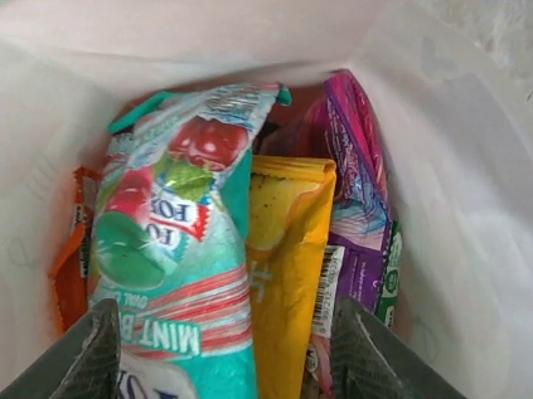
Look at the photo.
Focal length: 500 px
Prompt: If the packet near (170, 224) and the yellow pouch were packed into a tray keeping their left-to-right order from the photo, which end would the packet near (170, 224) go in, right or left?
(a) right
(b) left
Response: (b) left

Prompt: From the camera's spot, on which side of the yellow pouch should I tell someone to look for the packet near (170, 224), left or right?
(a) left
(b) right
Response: (a) left

